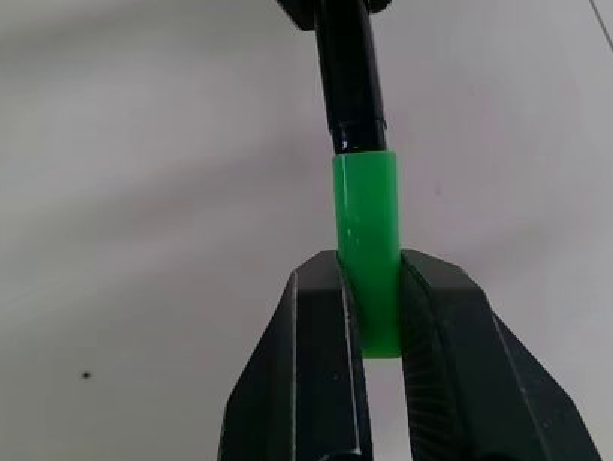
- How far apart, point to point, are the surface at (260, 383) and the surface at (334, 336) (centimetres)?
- Just about 1.1 cm.
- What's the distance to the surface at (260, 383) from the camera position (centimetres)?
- Close to 6.7 cm.
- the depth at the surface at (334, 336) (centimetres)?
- The depth is 7.1 cm.
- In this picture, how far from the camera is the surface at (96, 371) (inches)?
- That's 5.9 in.
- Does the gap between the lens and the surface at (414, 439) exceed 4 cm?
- yes
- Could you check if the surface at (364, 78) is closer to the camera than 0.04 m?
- no
